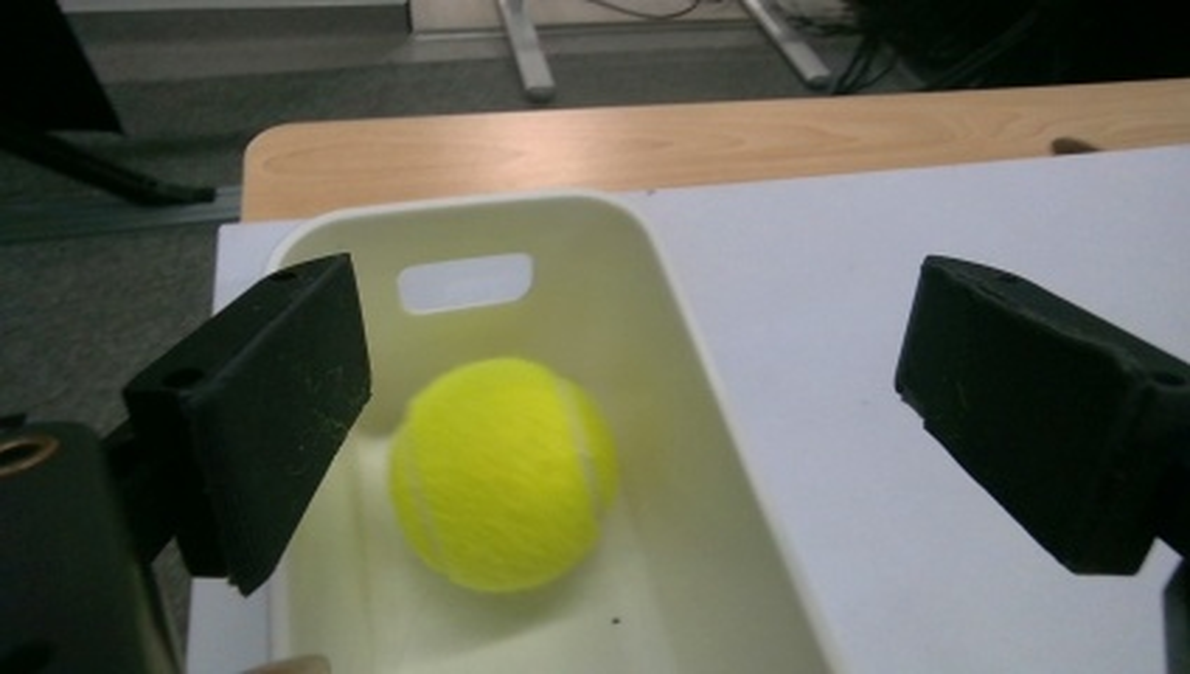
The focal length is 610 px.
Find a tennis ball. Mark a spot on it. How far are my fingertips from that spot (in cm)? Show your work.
Where the fingertips would meet: at (621, 310), depth ~ 10.8 cm
Tennis ball: at (500, 459), depth ~ 15.8 cm
Ahead = object depth - fingertip depth = 15.8 - 10.8 = 5.0 cm
Right of the fingertips ~ -2.9 cm
Down from the fingertips ~ 3.6 cm
Straight-line distance = sqrt(ahead**2 + right**2 + down**2) = sqrt(5.0**2 + (-2.9)**2 + 3.6**2) = 6.8 cm
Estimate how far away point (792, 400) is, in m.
0.257
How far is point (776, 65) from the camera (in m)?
1.795
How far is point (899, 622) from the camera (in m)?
0.208
